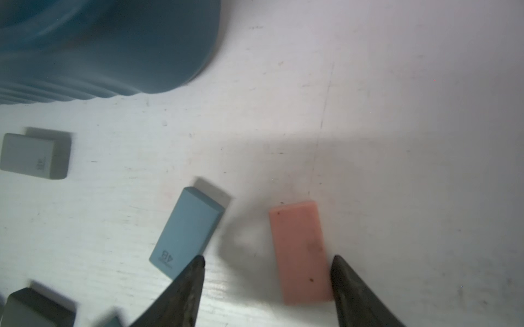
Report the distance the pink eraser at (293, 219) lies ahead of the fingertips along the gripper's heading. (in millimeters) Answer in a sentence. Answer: Measured along the approach axis, the fingertips are short of the pink eraser at (293, 219) by 5 mm.
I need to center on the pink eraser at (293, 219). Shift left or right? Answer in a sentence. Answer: To grasp the pink eraser at (293, 219), the jaws have to slide right.
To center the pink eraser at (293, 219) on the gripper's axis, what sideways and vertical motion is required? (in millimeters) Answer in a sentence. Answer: Aligning the claw with the pink eraser at (293, 219) in gripper coordinates takes 14 mm right and 25 mm up.
